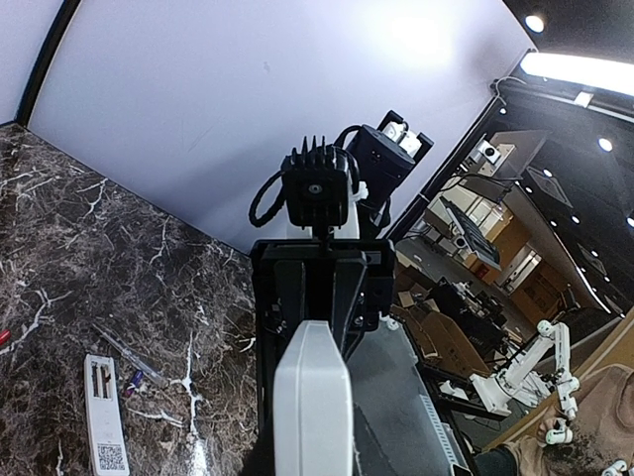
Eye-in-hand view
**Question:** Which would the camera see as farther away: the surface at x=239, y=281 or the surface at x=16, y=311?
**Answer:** surface at x=239, y=281

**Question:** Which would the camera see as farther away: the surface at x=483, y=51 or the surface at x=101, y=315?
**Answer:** surface at x=483, y=51

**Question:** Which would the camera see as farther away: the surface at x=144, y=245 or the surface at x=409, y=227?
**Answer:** surface at x=409, y=227

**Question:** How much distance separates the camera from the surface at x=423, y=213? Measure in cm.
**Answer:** 86.8

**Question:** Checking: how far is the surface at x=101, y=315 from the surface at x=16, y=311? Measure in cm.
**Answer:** 12.4

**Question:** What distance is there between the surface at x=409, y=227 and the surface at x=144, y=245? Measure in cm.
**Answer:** 65.1

